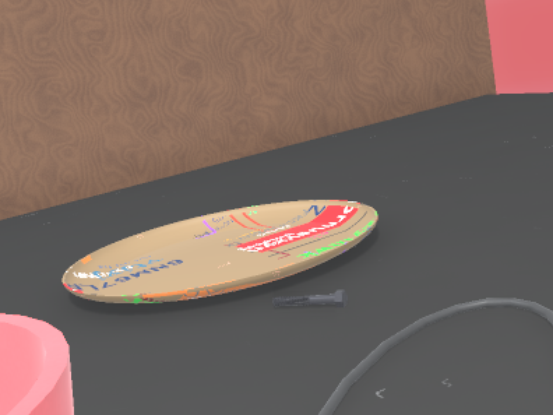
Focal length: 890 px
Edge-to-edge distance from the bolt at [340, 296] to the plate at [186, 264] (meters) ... 0.017
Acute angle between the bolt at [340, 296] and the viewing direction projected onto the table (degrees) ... 64
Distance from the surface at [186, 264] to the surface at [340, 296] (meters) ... 0.133
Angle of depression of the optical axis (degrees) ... 11
